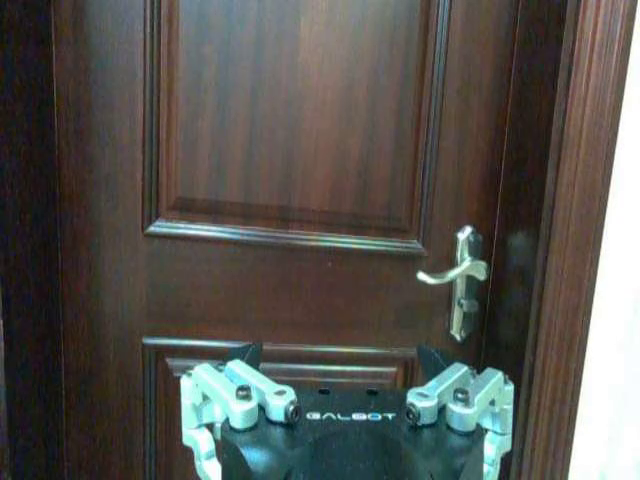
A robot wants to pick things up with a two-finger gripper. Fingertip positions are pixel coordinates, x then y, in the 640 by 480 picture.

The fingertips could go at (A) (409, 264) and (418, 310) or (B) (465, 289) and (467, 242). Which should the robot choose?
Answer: B

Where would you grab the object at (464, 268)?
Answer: [[445, 247], [447, 291]]

